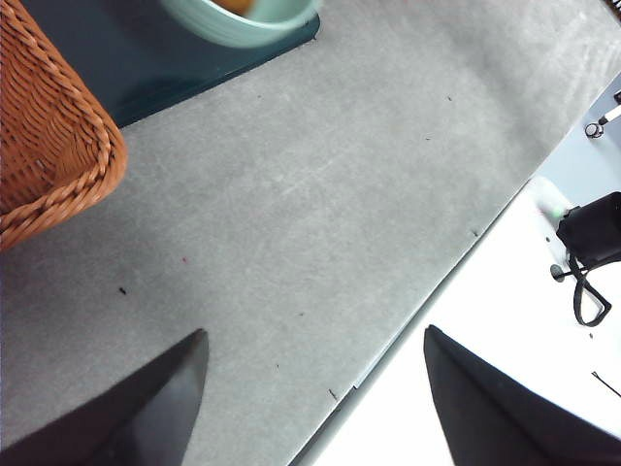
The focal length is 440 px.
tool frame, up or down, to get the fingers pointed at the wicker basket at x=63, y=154 up
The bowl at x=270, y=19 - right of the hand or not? no
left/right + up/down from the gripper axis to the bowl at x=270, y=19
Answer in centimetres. 3.7cm to the left; 10.5cm up
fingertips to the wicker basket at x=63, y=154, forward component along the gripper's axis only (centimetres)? approximately 15.7cm
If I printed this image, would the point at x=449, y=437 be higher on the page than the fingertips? no
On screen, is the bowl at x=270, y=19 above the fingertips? yes
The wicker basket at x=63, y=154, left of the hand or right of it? left
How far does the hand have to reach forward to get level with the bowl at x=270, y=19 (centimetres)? approximately 26.8cm
